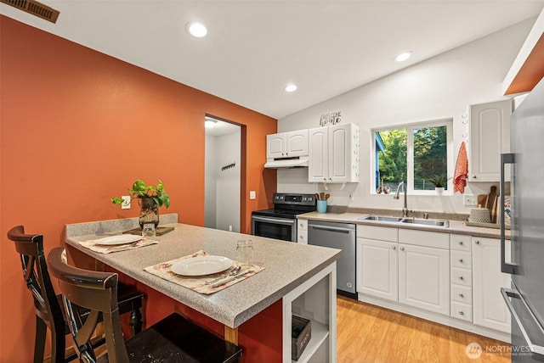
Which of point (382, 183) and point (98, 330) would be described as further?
point (382, 183)

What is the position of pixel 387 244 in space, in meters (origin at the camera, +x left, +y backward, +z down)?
(-1.18, -2.48, 0.65)

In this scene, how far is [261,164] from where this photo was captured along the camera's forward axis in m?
3.77

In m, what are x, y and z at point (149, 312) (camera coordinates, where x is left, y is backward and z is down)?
(0.79, -1.55, 0.84)

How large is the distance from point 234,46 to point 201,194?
5.19 feet

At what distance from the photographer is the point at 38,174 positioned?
1695 mm

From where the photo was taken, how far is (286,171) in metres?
3.98

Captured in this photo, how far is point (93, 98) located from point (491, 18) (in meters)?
3.63

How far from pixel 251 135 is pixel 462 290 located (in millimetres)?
2945

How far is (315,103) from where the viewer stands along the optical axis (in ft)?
12.0

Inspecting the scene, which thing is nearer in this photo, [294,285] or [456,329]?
[294,285]

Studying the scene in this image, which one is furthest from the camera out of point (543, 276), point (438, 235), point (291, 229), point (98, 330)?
point (291, 229)

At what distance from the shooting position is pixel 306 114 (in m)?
3.76

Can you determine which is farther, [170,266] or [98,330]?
[98,330]

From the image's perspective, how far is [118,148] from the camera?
211 cm

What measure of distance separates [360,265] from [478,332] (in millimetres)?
1067

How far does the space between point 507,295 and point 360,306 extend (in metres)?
1.64

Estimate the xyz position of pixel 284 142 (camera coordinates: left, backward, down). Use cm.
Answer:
(-19, -364, -58)

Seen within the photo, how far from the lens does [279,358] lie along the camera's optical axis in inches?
37.8

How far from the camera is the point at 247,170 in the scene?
351 cm

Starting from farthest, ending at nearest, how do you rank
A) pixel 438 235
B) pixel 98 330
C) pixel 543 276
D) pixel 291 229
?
pixel 291 229, pixel 438 235, pixel 98 330, pixel 543 276

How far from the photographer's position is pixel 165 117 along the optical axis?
8.10 ft

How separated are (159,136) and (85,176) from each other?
74 centimetres
